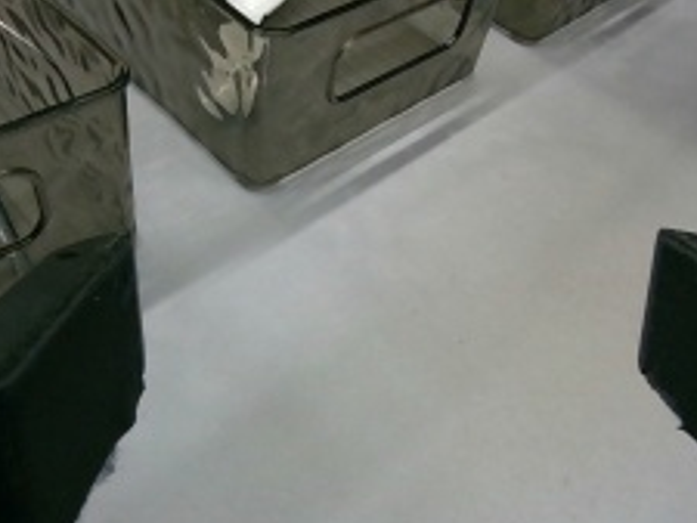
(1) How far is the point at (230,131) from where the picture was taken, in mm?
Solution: I'd estimate 257 mm.
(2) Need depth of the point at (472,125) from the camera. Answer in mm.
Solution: The depth is 318 mm.
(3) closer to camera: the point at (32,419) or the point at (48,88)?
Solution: It looks like the point at (32,419) is nearer.
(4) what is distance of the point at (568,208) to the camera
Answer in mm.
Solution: The point at (568,208) sits about 293 mm away.
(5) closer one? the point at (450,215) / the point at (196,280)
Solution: The nearer one is the point at (196,280).
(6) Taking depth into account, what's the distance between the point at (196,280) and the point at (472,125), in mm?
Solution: It's about 155 mm.
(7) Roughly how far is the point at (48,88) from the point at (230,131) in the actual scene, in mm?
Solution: About 68 mm apart.
